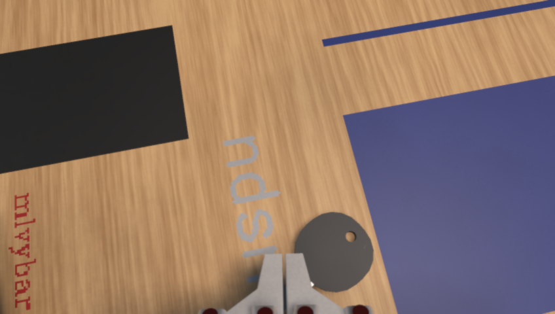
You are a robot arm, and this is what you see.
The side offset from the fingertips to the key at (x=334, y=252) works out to 0.02 m to the right.
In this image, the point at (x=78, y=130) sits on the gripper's left.
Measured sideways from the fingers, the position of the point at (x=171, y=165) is 0.04 m to the left.
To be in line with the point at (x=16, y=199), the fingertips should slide 0.10 m to the left.
